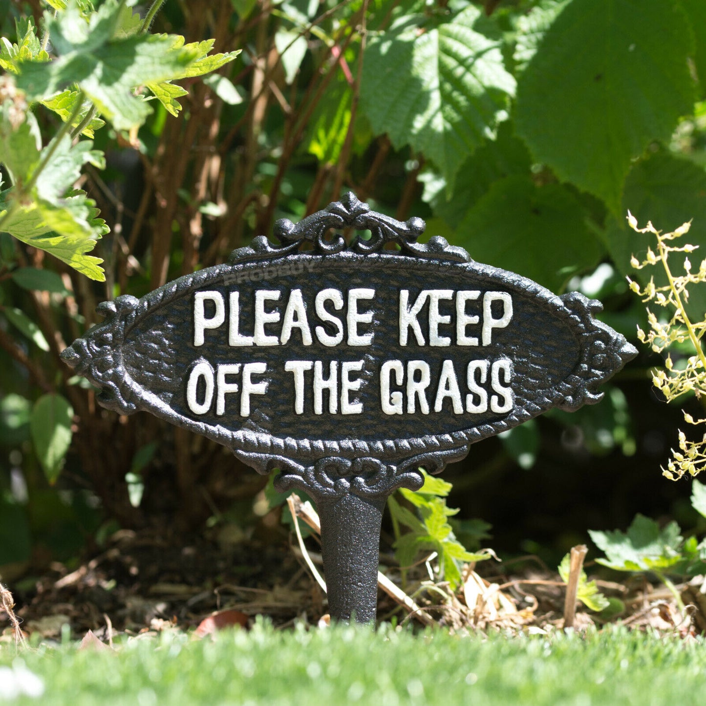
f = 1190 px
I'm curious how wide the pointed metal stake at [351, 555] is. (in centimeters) Roughly 2.3 cm.
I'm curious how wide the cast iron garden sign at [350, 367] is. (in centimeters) Roughly 22.9 cm.
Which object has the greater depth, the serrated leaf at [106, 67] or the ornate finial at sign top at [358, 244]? The ornate finial at sign top is further away.
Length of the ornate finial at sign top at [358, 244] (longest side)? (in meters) Approximately 0.093 m.
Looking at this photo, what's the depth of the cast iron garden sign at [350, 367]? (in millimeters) 486 mm from the camera.
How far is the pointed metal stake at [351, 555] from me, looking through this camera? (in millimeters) About 489 mm from the camera.
